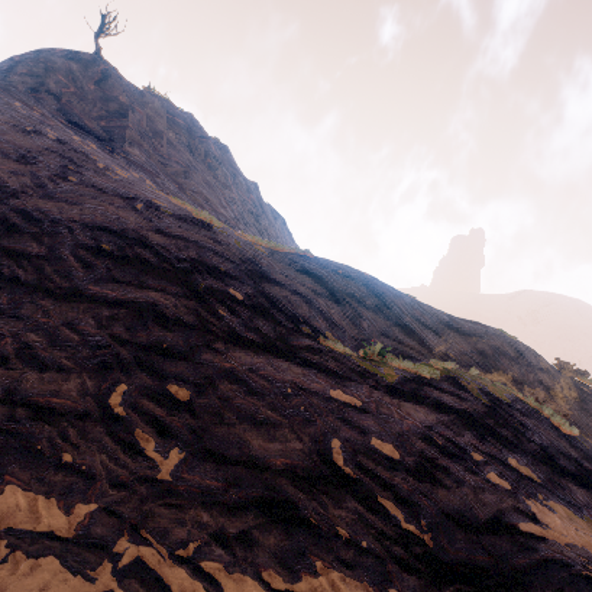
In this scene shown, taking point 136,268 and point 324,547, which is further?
point 136,268

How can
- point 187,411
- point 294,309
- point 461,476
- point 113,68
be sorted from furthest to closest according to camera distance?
point 113,68, point 294,309, point 461,476, point 187,411

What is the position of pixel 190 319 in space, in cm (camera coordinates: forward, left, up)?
(826, 193, -42)

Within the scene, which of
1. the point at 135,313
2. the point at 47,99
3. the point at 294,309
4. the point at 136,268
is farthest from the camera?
the point at 47,99

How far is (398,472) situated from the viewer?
20.3ft

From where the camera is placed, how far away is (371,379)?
27.6ft

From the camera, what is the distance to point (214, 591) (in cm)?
370

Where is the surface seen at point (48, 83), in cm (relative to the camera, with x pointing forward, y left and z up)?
(2557, 1408, 1205)

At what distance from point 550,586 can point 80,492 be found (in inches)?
192

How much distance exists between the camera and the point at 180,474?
4975 millimetres

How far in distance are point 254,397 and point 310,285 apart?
20.2 ft

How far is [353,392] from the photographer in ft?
25.4

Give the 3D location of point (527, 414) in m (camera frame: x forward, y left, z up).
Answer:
(9.87, -4.75, -2.46)

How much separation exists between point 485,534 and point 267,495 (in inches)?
104

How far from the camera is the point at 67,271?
8.61 metres

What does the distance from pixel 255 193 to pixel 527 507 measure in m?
36.2

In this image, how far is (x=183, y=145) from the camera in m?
30.8

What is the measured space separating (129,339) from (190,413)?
1938 millimetres

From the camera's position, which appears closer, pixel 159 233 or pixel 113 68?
pixel 159 233

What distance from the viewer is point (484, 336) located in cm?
1539

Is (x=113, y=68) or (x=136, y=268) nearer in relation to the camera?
(x=136, y=268)

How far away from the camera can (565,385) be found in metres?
16.1

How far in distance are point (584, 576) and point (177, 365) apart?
219 inches
